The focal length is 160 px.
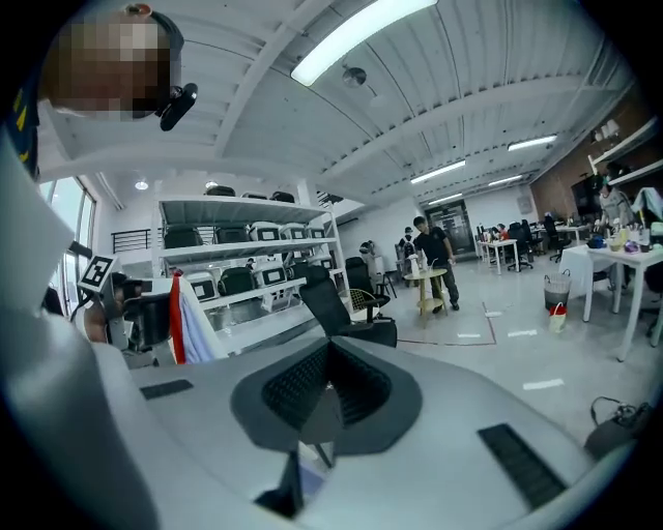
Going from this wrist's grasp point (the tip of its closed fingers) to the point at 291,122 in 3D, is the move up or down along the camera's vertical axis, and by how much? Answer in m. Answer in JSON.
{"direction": "up", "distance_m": 1.752}

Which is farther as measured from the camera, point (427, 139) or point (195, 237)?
point (427, 139)

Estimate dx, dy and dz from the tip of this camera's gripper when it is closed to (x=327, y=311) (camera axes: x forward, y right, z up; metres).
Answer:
(1.195, -0.037, -0.383)

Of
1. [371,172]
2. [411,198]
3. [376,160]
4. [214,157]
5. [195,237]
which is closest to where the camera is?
[195,237]

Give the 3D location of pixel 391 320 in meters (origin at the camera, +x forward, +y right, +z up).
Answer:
(2.283, 0.914, -0.947)

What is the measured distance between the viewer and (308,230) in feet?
6.498

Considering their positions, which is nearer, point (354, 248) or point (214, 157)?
point (214, 157)

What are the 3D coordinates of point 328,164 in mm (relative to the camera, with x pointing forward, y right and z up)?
(2597, -76, 1774)

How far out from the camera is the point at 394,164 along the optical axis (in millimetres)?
2874

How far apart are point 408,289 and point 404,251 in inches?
40.78

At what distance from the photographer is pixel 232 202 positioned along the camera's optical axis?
119.6 cm

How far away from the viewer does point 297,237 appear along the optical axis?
70.51 inches

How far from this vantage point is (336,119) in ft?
5.236

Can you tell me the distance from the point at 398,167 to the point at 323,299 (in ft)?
10.943

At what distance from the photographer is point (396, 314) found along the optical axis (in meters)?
2.561

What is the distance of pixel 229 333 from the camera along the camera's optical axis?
4.215 feet

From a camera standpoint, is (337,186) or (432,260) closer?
(432,260)

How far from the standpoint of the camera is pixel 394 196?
15.271ft

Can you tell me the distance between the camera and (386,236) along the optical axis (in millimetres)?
5061

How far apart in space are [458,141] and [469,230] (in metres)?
3.577

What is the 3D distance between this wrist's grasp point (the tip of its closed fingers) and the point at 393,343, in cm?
122.1

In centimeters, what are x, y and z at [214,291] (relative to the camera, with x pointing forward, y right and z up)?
(109.9, -97.8, -25.7)

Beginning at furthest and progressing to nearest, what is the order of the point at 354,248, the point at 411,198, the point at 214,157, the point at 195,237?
the point at 354,248 → the point at 411,198 → the point at 214,157 → the point at 195,237

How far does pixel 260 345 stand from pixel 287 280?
0.991 meters

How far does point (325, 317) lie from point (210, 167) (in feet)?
7.438

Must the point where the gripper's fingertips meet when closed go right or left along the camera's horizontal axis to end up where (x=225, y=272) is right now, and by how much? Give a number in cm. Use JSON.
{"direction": "left", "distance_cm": 96.3}

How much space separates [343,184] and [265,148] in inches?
77.35
